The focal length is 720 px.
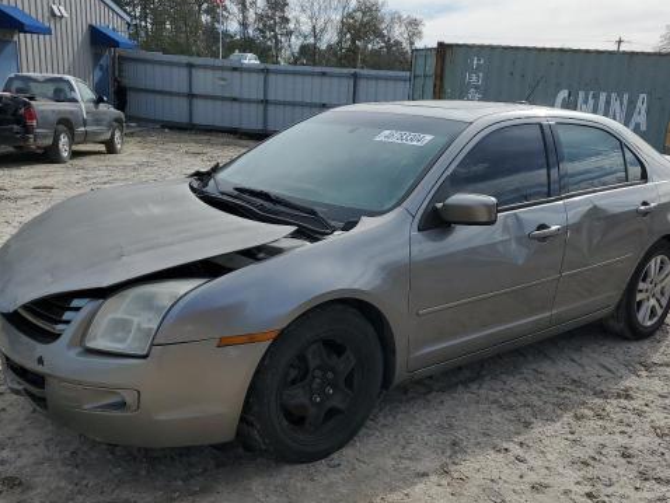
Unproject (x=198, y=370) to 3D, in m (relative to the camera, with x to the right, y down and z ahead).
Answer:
(-0.52, 0.45, 2.75)

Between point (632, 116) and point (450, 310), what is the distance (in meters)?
14.0

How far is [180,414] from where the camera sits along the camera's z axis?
2774mm

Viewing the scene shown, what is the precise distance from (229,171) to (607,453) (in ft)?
8.44

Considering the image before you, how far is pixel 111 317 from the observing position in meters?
2.78

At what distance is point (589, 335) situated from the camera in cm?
510

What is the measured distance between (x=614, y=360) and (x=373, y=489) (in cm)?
233

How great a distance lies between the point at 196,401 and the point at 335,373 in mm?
667

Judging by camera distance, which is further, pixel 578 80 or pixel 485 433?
pixel 578 80

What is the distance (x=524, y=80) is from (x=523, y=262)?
1361 centimetres

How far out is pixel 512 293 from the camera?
3874 millimetres

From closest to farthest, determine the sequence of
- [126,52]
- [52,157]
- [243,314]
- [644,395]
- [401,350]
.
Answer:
[243,314]
[401,350]
[644,395]
[52,157]
[126,52]

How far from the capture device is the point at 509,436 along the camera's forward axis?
3.58 metres

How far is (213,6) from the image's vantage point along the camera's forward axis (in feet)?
151

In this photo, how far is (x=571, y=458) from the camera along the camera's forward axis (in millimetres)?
3390

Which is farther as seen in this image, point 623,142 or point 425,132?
point 623,142

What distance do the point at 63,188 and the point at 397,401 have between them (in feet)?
28.1

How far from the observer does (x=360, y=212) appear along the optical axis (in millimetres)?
3466

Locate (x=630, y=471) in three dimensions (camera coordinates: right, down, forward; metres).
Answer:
(1.37, 1.02, 3.28)

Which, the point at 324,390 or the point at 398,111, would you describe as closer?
the point at 324,390

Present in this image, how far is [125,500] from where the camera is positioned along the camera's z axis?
2892 millimetres

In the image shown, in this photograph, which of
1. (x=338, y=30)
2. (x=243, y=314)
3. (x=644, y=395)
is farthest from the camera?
(x=338, y=30)

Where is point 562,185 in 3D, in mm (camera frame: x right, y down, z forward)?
(1331, -384, 4199)
